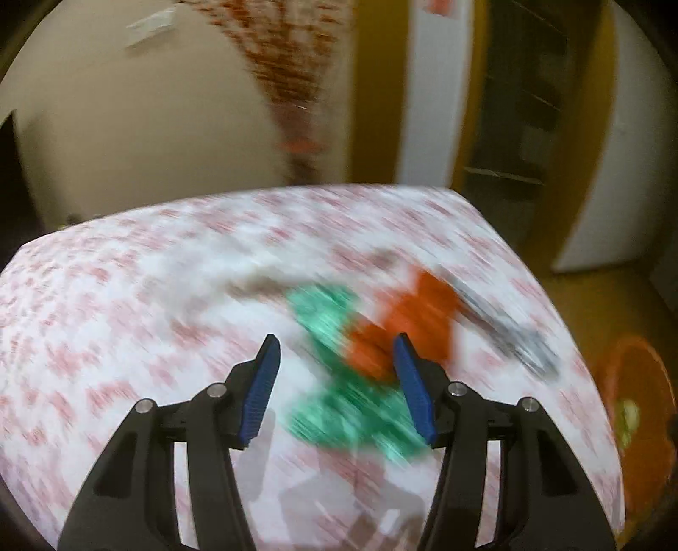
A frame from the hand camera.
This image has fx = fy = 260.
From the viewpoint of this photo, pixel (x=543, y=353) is 18cm away.
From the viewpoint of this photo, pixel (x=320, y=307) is 18cm away.
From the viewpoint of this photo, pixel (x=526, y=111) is 86cm away.
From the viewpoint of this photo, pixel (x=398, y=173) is 79cm away.
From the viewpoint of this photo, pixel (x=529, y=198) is 126cm away.
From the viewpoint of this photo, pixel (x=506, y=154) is 105cm away.
